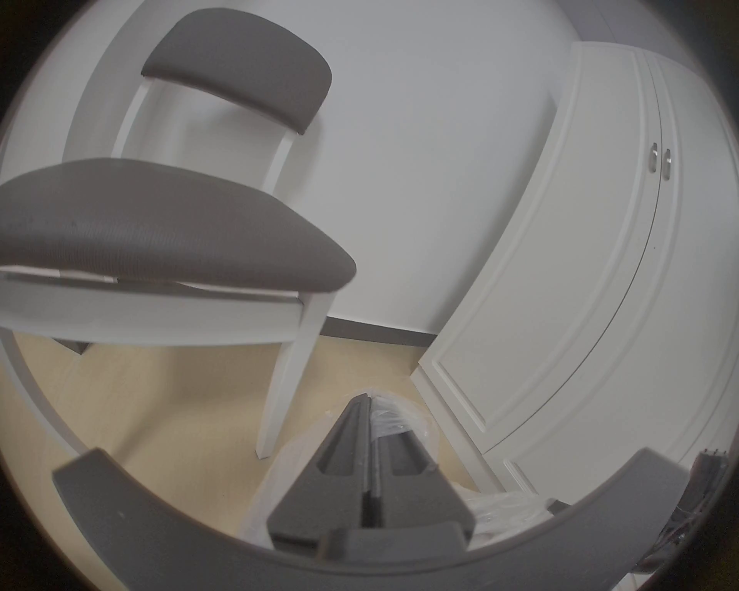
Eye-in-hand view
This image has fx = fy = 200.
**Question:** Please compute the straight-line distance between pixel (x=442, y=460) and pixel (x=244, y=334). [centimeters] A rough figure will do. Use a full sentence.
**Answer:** The vector from pixel (x=442, y=460) to pixel (x=244, y=334) has a length of 65 centimeters.

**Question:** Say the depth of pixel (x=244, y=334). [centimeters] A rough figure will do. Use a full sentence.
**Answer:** From where the picture was taken, pixel (x=244, y=334) is about 15 centimeters away.

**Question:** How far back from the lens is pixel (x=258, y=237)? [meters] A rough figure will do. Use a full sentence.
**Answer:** The distance from the camera to pixel (x=258, y=237) is 0.11 meters.

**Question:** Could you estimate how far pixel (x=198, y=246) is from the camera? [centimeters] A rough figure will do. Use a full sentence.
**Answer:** Pixel (x=198, y=246) lies at roughly 8 centimeters from the camera.

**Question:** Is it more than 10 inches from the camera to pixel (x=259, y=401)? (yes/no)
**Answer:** yes

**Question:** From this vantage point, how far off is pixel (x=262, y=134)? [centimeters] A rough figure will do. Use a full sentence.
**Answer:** The z-distance from the camera to pixel (x=262, y=134) is 37 centimeters.

